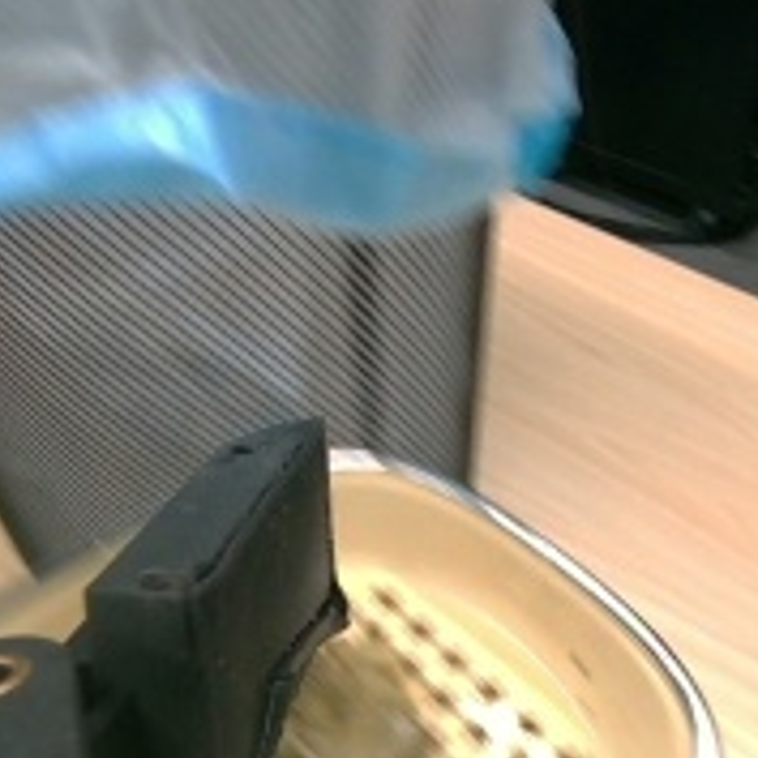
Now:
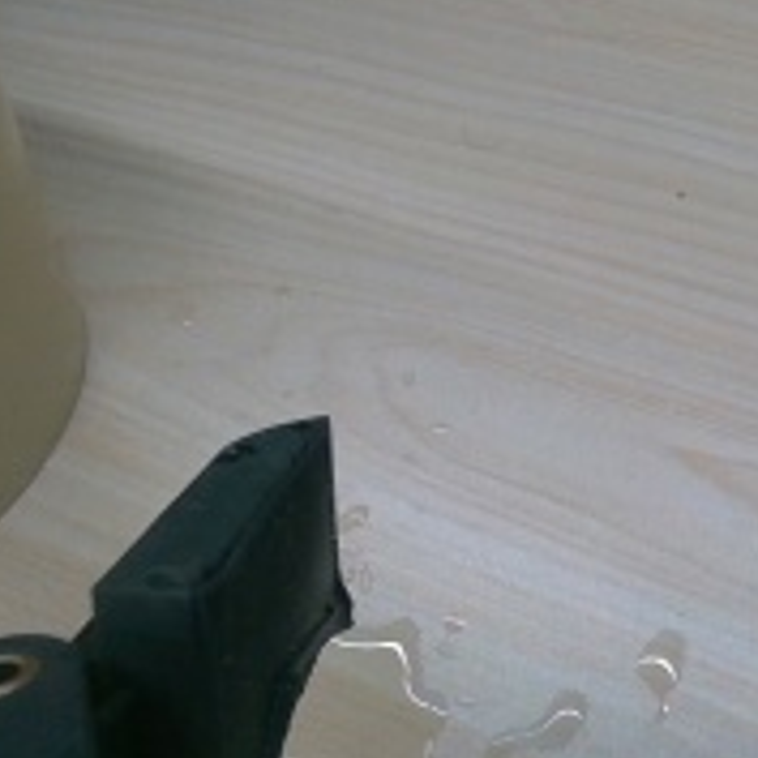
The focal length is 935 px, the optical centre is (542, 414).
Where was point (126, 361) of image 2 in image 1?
out of view
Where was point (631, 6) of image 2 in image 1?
out of view
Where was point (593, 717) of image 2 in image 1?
out of view
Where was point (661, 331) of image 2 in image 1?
out of view
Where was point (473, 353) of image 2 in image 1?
out of view
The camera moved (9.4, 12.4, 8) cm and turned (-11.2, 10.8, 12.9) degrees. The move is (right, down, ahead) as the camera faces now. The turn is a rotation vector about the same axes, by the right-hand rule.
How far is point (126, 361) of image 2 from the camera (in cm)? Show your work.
Match in image 1: out of view, so can't triangulate
Depth by eye: about 20.7 cm
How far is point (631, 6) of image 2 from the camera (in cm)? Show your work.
Match in image 1: out of view, so can't triangulate
Depth by eye: about 32.0 cm
